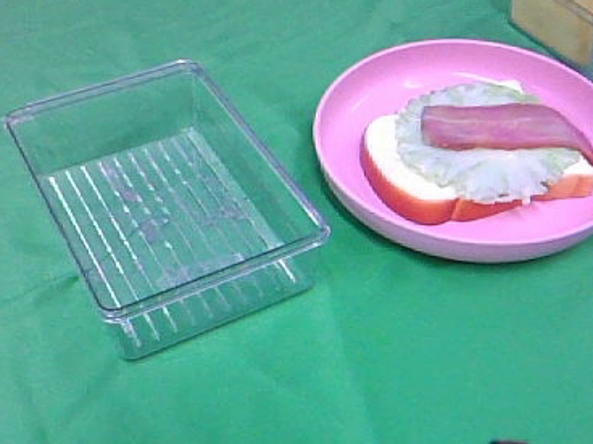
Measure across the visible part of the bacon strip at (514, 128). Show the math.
True span ≈ 11.0 cm
Edges: (421, 117), (586, 137)
Span in pixels = √((586 − 421)² + (137 − 117)²) = 166 px
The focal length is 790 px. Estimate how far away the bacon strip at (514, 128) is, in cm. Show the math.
Distance = focal length × true span / span in pixels = 790 × 11.0 / 166 = 52.3 cm
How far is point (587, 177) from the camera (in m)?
0.513
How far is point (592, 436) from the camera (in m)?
0.412
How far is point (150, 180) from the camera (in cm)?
53.4
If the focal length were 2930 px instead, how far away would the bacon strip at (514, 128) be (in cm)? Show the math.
Distance = focal length × true span / span in pixels = 2930 × 11.0 / 166 = 194.2 cm
